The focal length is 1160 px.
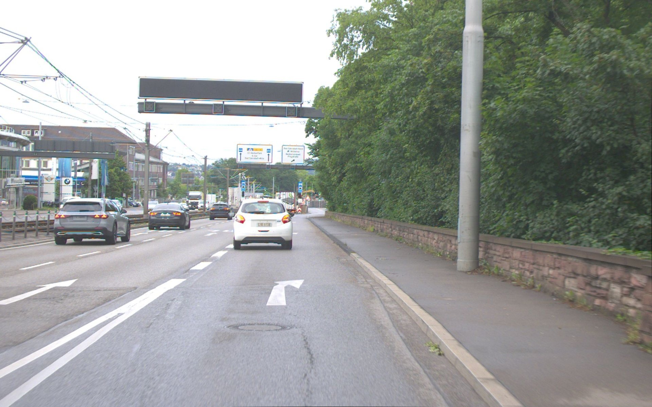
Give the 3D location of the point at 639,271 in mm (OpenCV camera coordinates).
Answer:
(3324, 759, 12254)

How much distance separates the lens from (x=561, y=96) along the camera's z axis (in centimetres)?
1981

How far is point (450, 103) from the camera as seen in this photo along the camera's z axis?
25513 millimetres

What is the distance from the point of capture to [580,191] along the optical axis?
20.3 m

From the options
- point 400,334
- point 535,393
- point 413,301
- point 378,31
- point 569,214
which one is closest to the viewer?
point 535,393

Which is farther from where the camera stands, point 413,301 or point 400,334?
point 413,301

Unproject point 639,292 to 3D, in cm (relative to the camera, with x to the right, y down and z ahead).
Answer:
(333, 98, 1225)

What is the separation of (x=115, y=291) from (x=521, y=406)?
10.1 meters

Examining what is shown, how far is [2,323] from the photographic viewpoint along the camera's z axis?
12.4m

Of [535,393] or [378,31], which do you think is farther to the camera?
[378,31]

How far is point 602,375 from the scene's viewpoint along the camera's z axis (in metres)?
8.90

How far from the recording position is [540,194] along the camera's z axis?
20.5 metres

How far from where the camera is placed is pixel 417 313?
45.0ft

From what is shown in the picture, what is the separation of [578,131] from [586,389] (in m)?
11.2

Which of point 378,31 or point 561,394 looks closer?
point 561,394

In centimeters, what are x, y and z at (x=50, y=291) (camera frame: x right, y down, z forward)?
(-392, 131, 1668)

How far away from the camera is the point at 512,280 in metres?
18.6

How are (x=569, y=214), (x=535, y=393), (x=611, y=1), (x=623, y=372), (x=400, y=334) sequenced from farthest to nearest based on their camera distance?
(x=611, y=1) → (x=569, y=214) → (x=400, y=334) → (x=623, y=372) → (x=535, y=393)

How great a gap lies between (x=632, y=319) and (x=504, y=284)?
18.3 ft

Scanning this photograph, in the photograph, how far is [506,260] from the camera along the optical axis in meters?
19.9

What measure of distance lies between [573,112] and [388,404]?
45.5 feet

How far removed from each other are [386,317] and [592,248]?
3.39 meters

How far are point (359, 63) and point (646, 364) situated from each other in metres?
33.5
